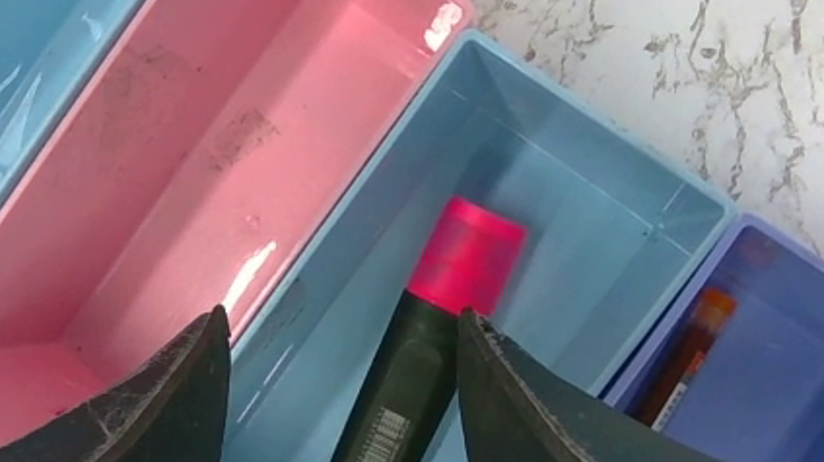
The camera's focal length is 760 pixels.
Prompt: To grasp the red cap located at (465, 264), what opening width is needed? A rough figure will do.
Response: approx. 27 millimetres

Prompt: distance from camera to the red cap located at (465, 264)? A rough figure will do.
Response: approx. 225 millimetres

